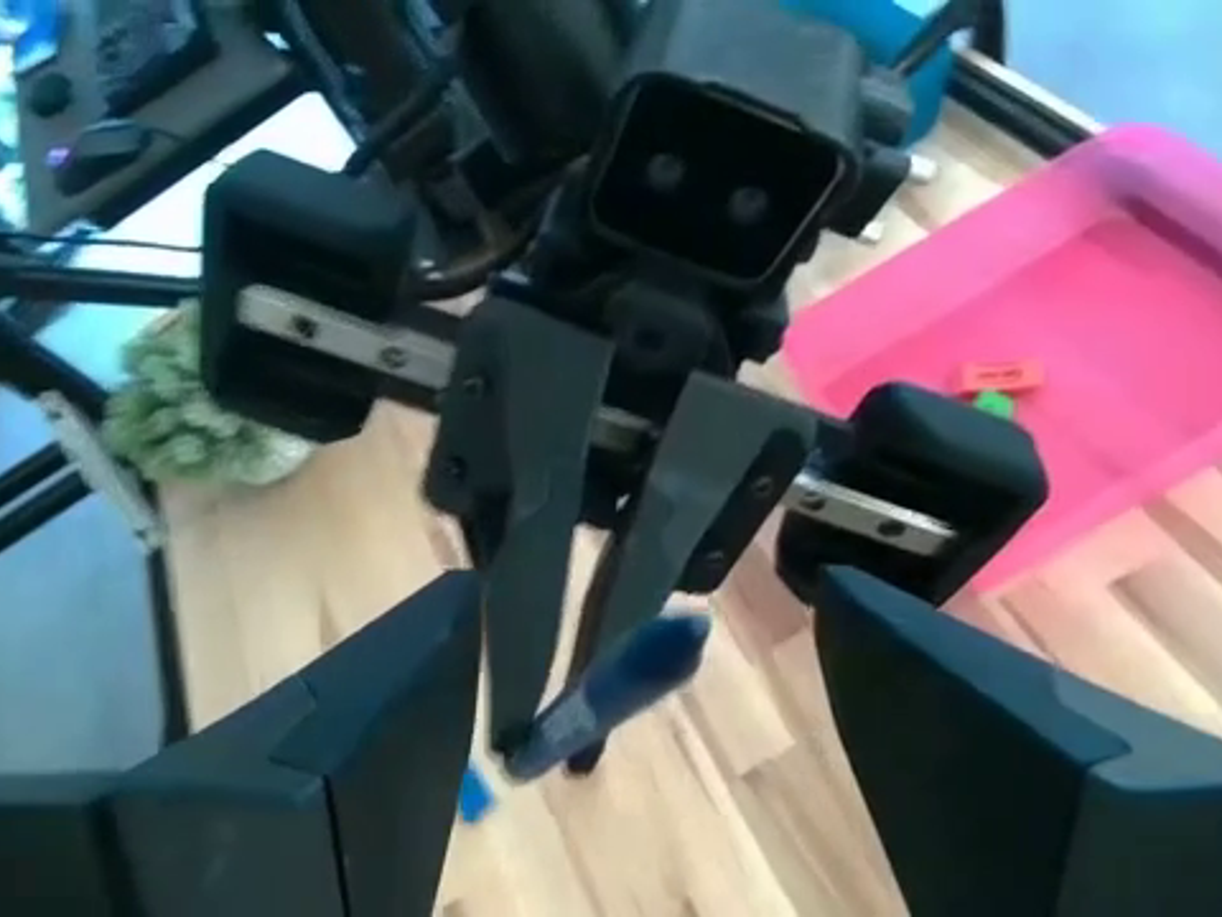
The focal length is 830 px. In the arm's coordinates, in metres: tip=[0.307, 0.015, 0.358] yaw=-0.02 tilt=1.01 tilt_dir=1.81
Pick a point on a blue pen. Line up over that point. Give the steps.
Blue pen: pixel (561, 729)
Spot straight below the gripper: (896, 901)
Error right in the image ≈ -0.019 m
Error up in the image ≈ -0.011 m, after correcting for the viewing angle (in raw pixels, the point is above the landing spot)
Image right, in the arm's axes = (cos(yaw), sin(yaw)) = (cos(-0.02), sin(-0.02)) = (1.000, -0.020)
Image up, in the arm's axes = (-sin(yaw), cos(yaw)) = (0.020, 1.000)
Move = error right * image right + error up * image up = -0.019 * (1.000, -0.020) + (-0.011) * (0.020, 1.000) = (-0.019, -0.011) m
Goal = tip + move = (0.307, 0.015) + (-0.019, -0.011) = (0.288, 0.004) m
Length of the move = sqrt((-0.019)^2 + (-0.011)^2) = 0.022 m
Lined up to begin with (within 0.02 m)? 0.022 >= 0.02, so no
